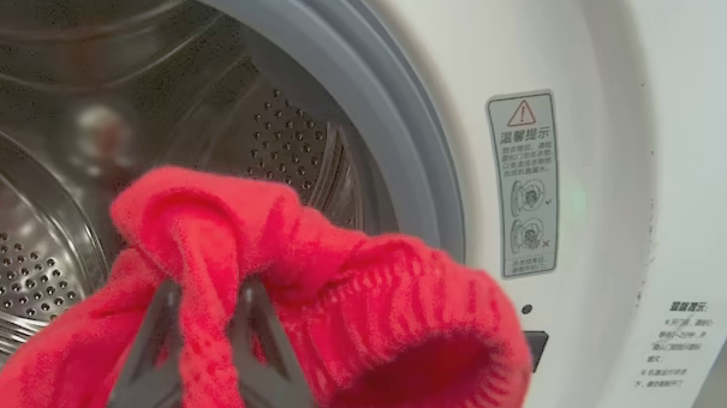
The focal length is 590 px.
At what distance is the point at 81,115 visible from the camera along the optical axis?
49.3cm

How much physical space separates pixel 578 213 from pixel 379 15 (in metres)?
0.12

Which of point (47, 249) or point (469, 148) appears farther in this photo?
point (47, 249)

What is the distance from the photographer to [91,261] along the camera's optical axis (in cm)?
54.4

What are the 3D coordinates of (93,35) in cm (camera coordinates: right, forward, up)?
(-21.9, 44.8, 14.1)

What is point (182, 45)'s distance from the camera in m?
0.46

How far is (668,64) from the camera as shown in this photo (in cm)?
23.6

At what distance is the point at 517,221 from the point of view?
0.26m

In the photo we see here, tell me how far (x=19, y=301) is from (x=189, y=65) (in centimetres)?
30.3

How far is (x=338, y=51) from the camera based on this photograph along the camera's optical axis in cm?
20.3

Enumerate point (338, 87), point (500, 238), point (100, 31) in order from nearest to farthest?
1. point (338, 87)
2. point (500, 238)
3. point (100, 31)

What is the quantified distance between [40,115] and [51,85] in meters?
0.03

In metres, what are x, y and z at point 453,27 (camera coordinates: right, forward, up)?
(0.030, 0.218, 0.062)

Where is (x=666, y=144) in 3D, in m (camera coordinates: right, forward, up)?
(0.109, 0.250, 0.022)

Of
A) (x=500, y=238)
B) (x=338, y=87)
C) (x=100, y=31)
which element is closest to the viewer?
(x=338, y=87)

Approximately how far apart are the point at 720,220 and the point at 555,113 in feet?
0.28

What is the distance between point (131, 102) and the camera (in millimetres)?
494

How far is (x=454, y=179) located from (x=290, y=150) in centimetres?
33.3

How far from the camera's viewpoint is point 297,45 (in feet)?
0.65

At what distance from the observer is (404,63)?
21.8 centimetres

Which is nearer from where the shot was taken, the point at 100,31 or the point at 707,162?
the point at 707,162

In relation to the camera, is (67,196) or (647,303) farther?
(67,196)

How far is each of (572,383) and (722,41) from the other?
6.16 inches
